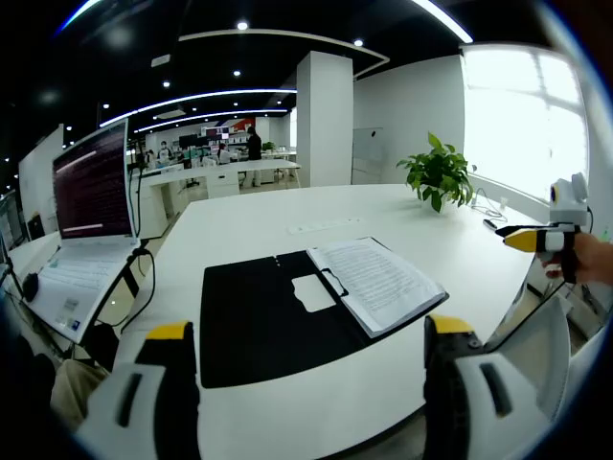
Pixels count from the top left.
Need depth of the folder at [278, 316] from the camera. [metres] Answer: 0.331 metres.
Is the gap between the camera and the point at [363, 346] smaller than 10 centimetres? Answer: No.
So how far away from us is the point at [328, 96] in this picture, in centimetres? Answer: 250.5 centimetres.
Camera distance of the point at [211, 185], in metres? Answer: 2.161 metres.
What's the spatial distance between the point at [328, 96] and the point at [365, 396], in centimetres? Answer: 319.3 centimetres.
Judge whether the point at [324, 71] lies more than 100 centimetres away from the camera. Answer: Yes.
